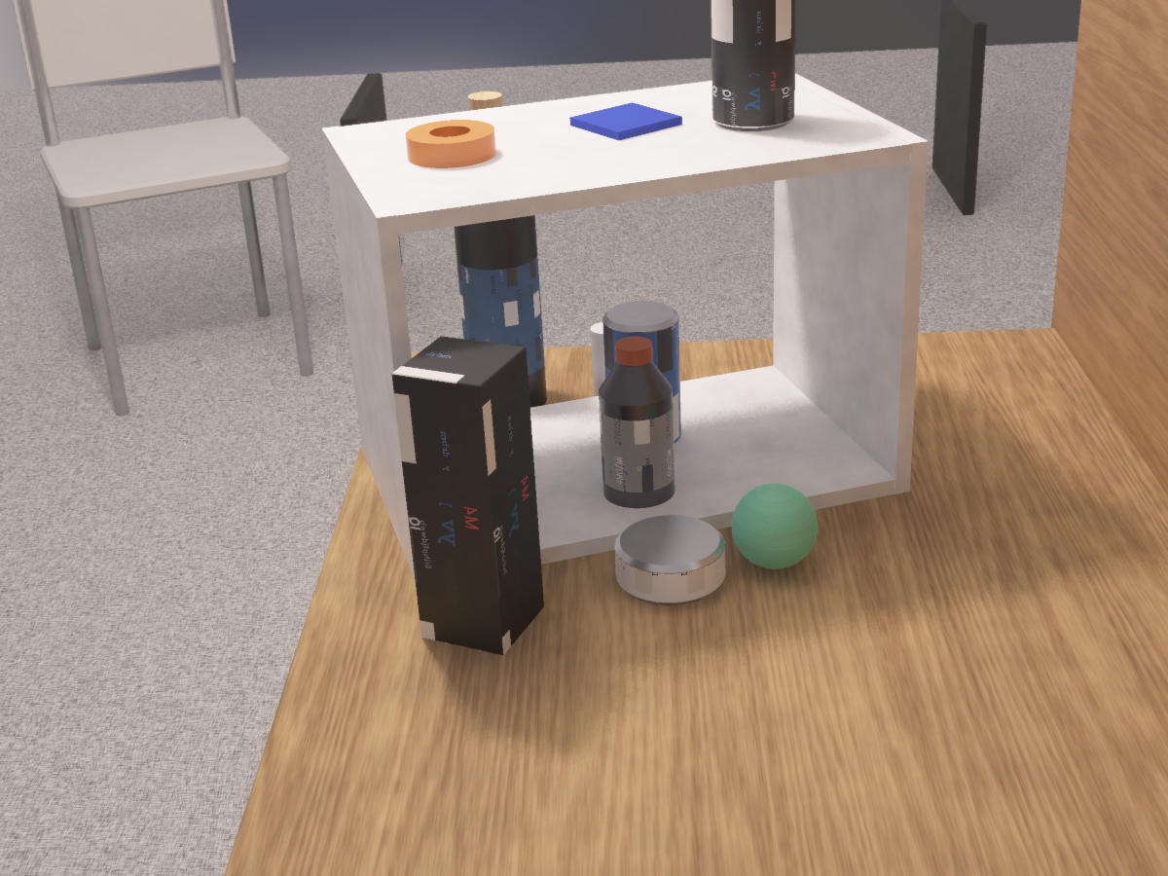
**is the bottle at pixel (637, 428) behind the spot at (293, 546) depth-wise**
no

**The can at pixel (670, 560) — depth?**
3.8 feet

**From the viewpoint of this shot, is the tile at pixel (626, 121) under 10 feet away?**
yes

